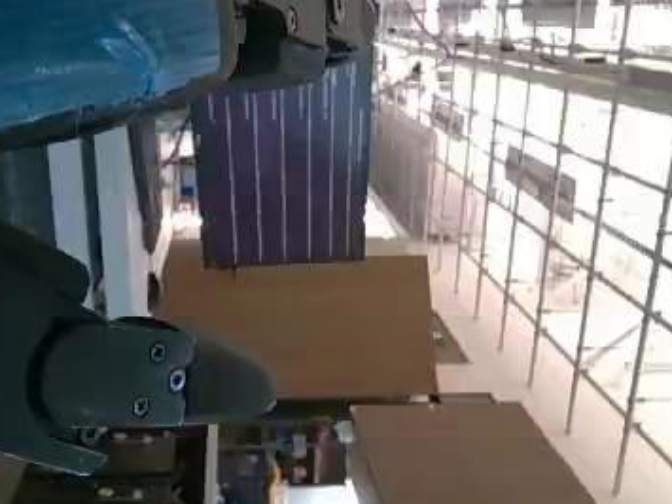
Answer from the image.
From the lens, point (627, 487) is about ten feet away.
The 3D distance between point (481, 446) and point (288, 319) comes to three feet.
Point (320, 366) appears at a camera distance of ten feet.
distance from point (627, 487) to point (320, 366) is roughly four feet
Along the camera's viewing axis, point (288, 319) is ten feet out.
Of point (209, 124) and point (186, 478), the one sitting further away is point (186, 478).
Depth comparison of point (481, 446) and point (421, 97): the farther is point (421, 97).
